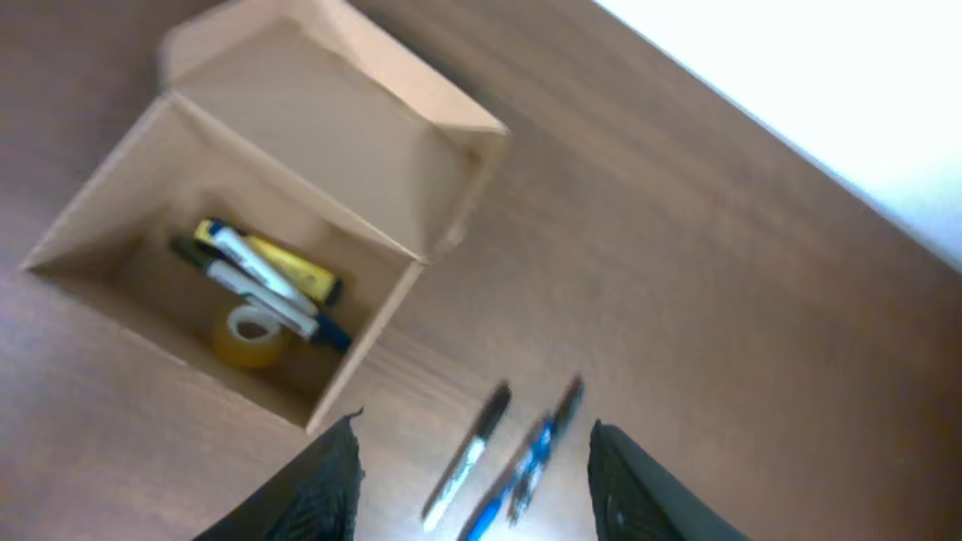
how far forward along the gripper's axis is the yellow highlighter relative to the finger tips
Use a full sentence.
Along the gripper's pointing direction, the yellow highlighter lies ahead of the fingertips by 11.4 in.
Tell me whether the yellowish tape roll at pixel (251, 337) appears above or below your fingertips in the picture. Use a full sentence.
The yellowish tape roll at pixel (251, 337) appears above the fingertips in the picture.
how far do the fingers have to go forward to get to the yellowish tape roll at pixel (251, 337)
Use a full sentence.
The gripper's remaining advance to be level with the yellowish tape roll at pixel (251, 337) is 9.5 in.
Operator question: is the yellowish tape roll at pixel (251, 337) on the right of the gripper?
Nope
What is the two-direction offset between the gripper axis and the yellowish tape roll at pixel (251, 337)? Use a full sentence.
The sideways and vertical offset from the gripper's axis to the yellowish tape roll at pixel (251, 337) is 6.8 in to the left and 5.1 in down.
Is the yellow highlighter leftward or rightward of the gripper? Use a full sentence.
The yellow highlighter lies to the gripper's left.
